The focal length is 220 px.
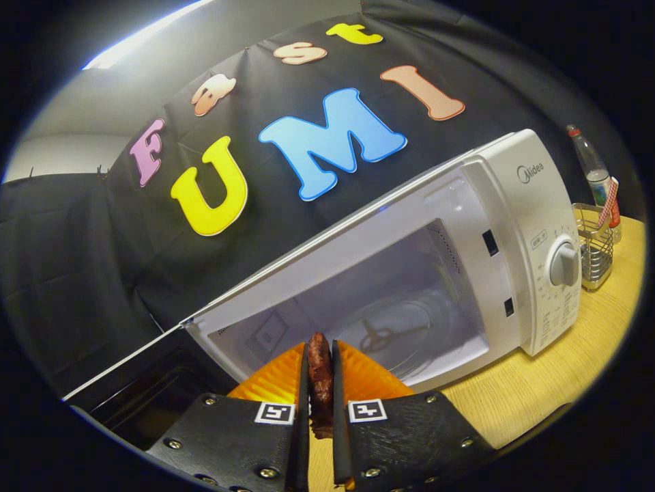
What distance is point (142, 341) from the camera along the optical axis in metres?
0.563

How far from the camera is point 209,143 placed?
0.613m

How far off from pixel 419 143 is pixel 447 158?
88 mm

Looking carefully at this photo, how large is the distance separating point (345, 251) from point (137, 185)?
3.523 feet

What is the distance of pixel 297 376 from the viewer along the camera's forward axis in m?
0.092

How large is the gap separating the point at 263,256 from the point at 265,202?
0.171 meters

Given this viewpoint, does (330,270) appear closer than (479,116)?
Yes

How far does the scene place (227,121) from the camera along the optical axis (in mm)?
594

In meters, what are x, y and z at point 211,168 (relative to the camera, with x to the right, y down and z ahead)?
(-0.370, -0.292, 0.615)

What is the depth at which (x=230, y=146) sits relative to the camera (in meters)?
0.596

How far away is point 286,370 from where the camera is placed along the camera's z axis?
0.322 feet

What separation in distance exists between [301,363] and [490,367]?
22.4 centimetres

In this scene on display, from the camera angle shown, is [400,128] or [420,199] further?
[400,128]

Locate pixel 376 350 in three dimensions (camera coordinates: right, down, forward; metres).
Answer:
(0.072, 0.172, 0.284)

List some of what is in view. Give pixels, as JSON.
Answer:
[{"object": "food", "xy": [321, 383]}, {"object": "wooden table", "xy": [533, 389]}, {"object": "wire basket", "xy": [594, 246]}, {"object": "microwave", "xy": [518, 226]}, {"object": "bottle", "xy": [590, 167]}]

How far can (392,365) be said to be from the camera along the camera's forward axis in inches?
9.44

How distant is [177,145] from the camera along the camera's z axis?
25.40 inches

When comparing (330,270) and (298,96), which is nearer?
(330,270)
